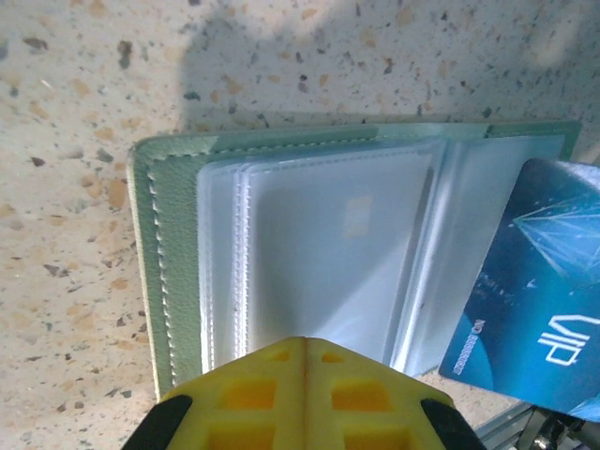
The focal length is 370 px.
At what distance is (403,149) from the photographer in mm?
89

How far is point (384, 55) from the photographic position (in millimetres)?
87

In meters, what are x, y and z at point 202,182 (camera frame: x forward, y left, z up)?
(0.066, 0.018, 0.008)

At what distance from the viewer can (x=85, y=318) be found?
0.247 ft

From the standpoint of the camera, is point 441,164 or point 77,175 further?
point 441,164

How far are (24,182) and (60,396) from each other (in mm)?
49

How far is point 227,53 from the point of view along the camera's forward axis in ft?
0.23

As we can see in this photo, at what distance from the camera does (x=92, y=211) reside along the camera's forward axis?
0.222 feet

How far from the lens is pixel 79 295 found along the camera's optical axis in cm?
7.3

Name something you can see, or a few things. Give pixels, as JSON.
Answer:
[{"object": "blue credit card", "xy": [534, 309]}]

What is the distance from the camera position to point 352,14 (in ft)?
0.26

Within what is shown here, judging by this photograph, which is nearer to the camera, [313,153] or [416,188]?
[313,153]

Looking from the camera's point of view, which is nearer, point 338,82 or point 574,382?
point 338,82

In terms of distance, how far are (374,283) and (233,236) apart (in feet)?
0.16

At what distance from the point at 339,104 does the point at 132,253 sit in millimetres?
57

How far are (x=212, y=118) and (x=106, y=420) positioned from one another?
0.251 feet

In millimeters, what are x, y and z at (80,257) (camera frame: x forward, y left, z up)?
(70, 42, -6)

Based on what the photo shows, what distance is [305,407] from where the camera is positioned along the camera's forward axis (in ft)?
0.20
